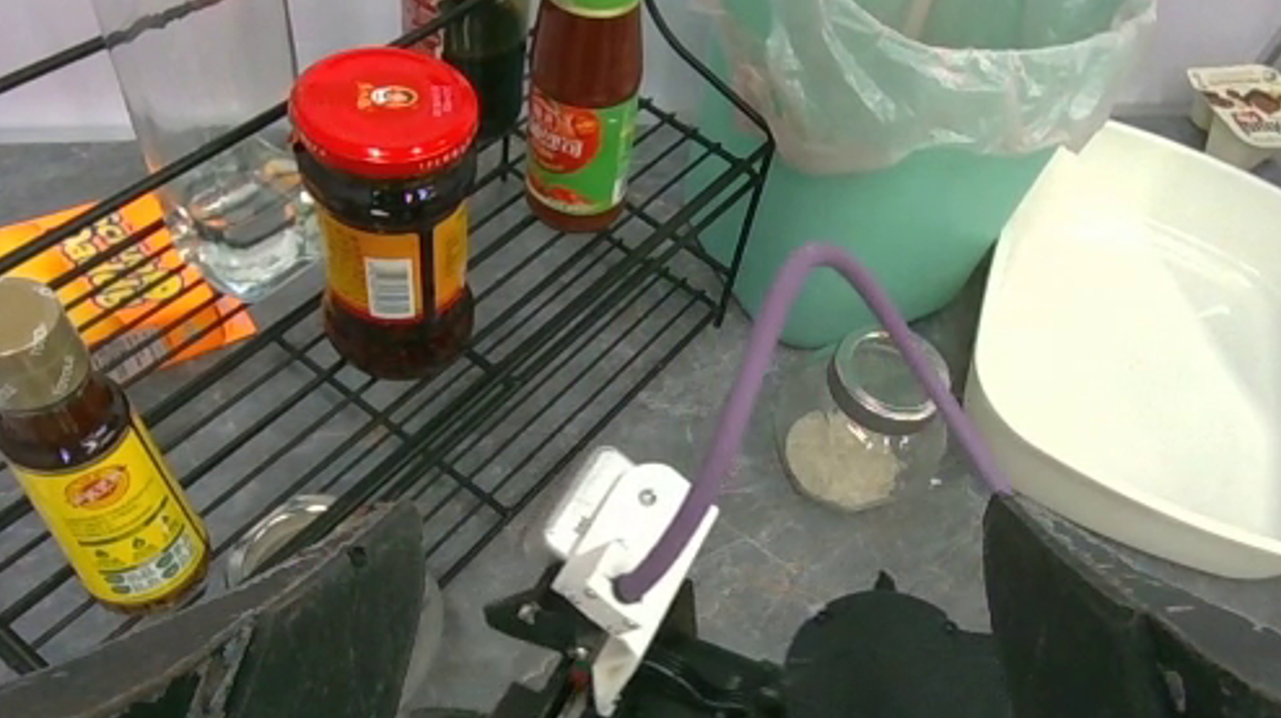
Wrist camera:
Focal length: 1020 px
Query: Direction check: does moving the sauce bottle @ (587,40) to the red-lidded jar mean going left or right in the image?
Result: left
Query: is a 3 cm opening between the fingers wide enough for the red-lidded jar? Answer yes or no.
Result: no
